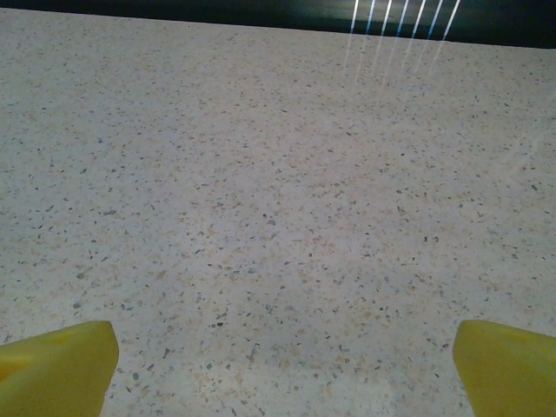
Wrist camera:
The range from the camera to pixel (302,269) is 19.1 centimeters.
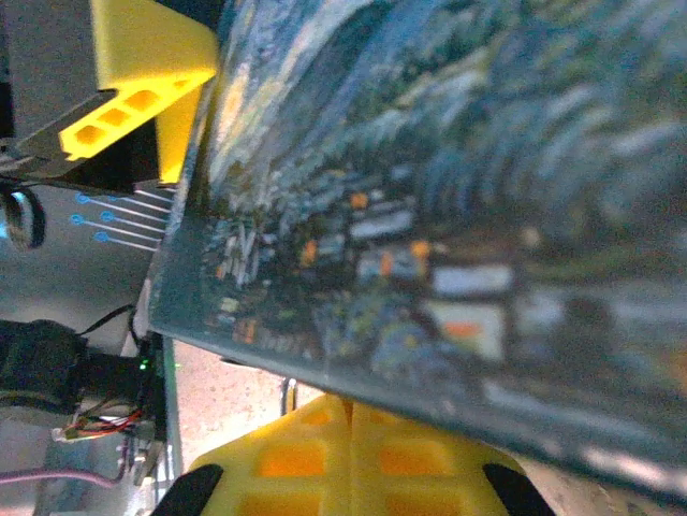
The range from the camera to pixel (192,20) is 13.9 centimeters.
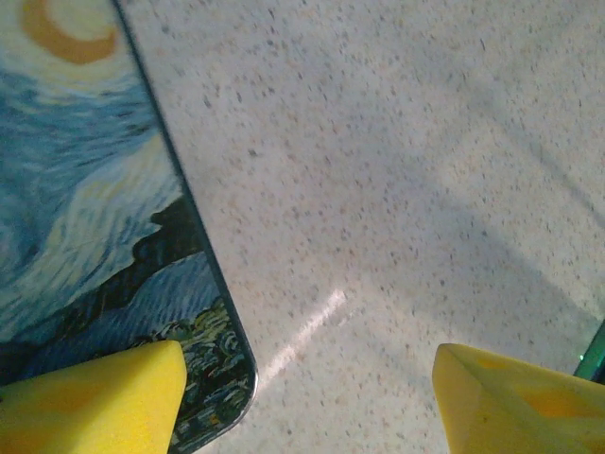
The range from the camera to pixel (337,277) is 20.1 centimeters.
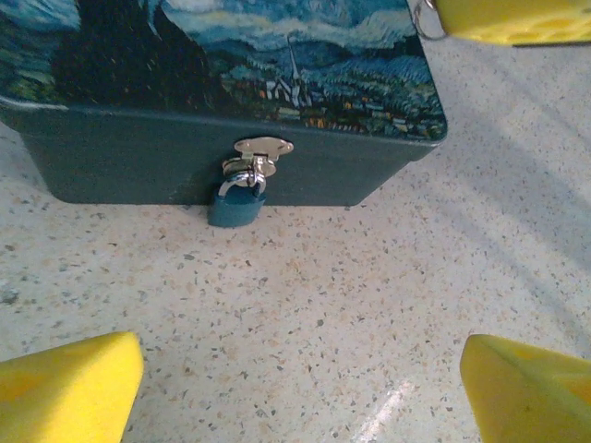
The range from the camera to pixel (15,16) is 10.8 centimeters.
